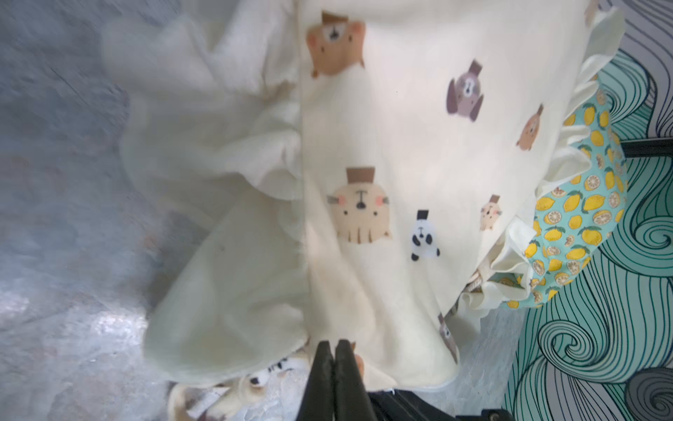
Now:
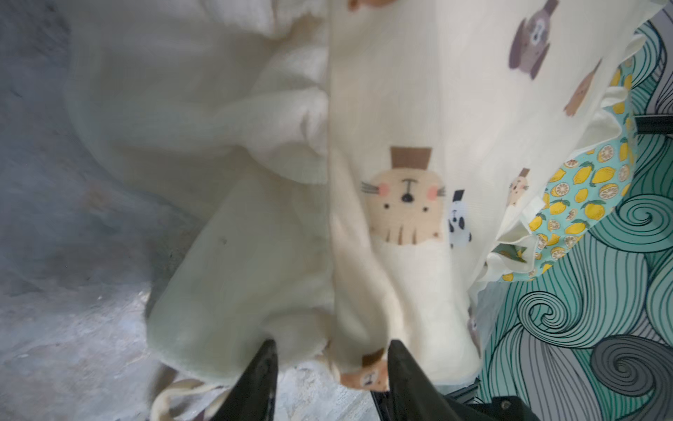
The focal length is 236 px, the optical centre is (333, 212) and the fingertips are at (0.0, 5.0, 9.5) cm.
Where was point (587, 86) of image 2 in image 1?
[537, 125]
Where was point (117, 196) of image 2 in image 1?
[164, 240]
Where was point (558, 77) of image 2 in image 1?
[499, 119]
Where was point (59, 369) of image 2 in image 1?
[114, 373]
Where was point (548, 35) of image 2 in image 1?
[479, 89]
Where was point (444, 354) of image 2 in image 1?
[416, 351]
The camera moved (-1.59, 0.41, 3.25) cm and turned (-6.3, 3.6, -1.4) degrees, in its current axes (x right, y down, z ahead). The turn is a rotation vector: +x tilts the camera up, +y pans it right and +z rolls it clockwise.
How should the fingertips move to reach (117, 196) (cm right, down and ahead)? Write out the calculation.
In image 1: (164, 240)
Lens distortion: small
Corrected for the turn = (164, 240) rotated by (6.3, -3.6, 1.4) degrees = (141, 210)
Parallax in x = 141 − 117 = 24 px
Pixels from centre = 141 − 333 = -192 px
Depth = (focal length × move right − pixels from centre × move ahead) ÷ parallax = (236 × (-1.59) − (-192) × 3.25) ÷ 24 = (-375.24 − (-624)) ÷ 24 = 248.76 ÷ 24 = 10.4 cm
Right of the camera = (x − centre x) × depth ÷ focal length = (117 − 333) × 10.4 ÷ 236 = -9.5 cm
Down from the camera = (y − centre y) × depth ÷ focal length = (196 − 212) × 10.4 ÷ 236 = -0.7 cm
Offset = (right, down, depth) − fingertips = (-9.5, -0.7, 10.4) − (0.0, 5.0, 9.5) = (-9.5, -5.7, 0.9) cm
If I closed now, would that point be between the fingertips? no
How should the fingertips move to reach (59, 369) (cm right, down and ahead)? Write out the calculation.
In image 1: (114, 373)
Lens distortion: small
Corrected for the turn = (114, 373) rotated by (6.3, -3.6, 1.4) degrees = (97, 340)
Parallax in x = 97 − 59 = 38 px
Pixels from centre = 97 − 333 = -236 px
Depth = (focal length × move right − pixels from centre × move ahead) ÷ parallax = (236 × (-1.59) − (-236) × 3.25) ÷ 38 = (-375.24 − (-767)) ÷ 38 = 391.76 ÷ 38 = 10.3 cm
Right of the camera ≈ -12.1 cm
Down from the camera ≈ 6.5 cm
Offset = (right, down, depth) − fingertips = (-12.1, 6.5, 10.3) − (0.0, 5.0, 9.5) = (-12.1, 1.5, 0.8) cm
If I closed now, would that point be between the fingertips? no
